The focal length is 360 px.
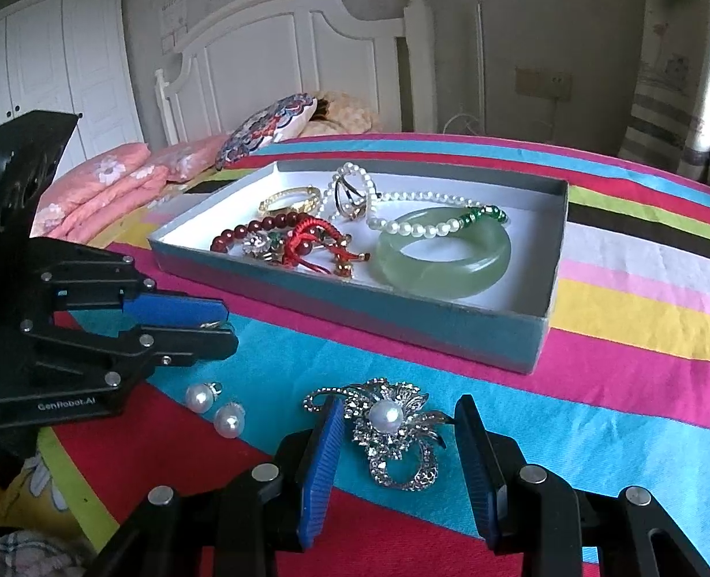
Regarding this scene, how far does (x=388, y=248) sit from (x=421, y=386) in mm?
83

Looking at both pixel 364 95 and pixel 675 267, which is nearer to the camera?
pixel 675 267

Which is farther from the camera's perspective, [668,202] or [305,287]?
[668,202]

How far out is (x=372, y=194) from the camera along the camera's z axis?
254mm

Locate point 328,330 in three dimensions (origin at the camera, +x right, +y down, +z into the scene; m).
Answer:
(-0.014, 0.021, 0.183)

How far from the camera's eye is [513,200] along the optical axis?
0.256 meters

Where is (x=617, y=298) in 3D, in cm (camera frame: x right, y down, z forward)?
(14.9, 0.2, 16.4)

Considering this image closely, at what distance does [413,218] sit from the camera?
0.224 m

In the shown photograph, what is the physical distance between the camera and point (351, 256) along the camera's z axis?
0.736 feet

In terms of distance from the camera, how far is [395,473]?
111 mm

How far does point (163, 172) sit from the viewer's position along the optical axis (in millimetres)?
1253

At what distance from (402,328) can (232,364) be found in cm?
9.0

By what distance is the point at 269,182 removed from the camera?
37.0cm

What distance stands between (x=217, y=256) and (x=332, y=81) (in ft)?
4.028

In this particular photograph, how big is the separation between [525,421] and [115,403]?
6.50 inches

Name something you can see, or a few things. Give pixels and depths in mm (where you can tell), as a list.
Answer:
- silver pearl brooch (391,429): 111 mm
- green jade bangle (443,253)

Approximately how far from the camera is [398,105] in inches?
44.19
